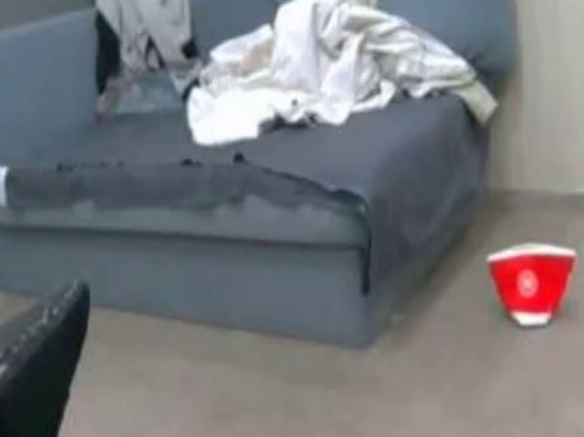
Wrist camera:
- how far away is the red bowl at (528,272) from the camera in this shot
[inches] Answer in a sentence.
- The distance between the lens and the red bowl at (528,272) is 44.9 in.
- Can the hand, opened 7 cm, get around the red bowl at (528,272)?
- No
